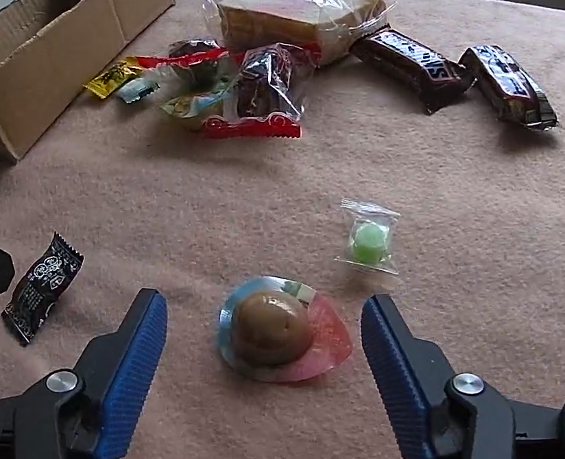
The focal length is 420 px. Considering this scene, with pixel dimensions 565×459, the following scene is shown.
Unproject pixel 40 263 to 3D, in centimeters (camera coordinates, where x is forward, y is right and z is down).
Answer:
(17.5, -11.3, 1.8)

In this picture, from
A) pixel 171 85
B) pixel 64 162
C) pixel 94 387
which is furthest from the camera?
pixel 171 85

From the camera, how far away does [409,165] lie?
0.203 metres

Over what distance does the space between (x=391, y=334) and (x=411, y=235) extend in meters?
0.085

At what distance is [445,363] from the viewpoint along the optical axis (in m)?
0.086

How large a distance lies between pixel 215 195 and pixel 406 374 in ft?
0.462

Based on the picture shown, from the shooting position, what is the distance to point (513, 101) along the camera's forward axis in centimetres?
19.9

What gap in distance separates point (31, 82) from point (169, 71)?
0.104 metres

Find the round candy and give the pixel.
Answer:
(274, 331)

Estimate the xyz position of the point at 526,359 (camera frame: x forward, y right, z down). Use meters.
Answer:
(0.131, 0.089, 0.049)

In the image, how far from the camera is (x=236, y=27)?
10.93 inches

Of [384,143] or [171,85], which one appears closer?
[384,143]

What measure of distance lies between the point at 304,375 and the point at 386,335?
0.175 feet

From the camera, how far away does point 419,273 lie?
16.2 cm

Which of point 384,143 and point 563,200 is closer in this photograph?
point 563,200

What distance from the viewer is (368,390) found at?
0.448ft

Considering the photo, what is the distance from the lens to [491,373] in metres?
0.131

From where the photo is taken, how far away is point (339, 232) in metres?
0.180
